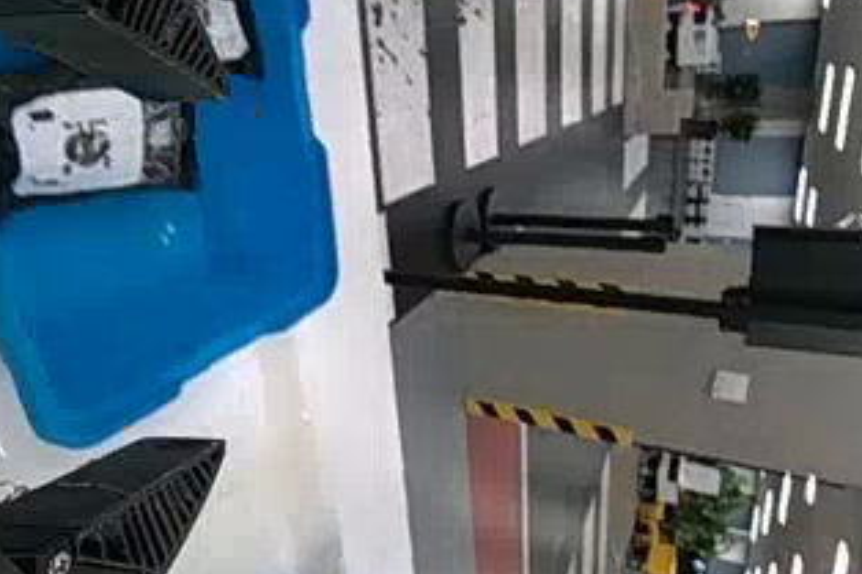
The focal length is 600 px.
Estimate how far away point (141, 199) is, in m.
0.390
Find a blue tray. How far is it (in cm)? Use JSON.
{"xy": [133, 281], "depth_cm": 39.2}
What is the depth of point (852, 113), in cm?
783.6
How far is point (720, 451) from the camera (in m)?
2.426
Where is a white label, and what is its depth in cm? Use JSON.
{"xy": [80, 127], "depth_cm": 29.6}
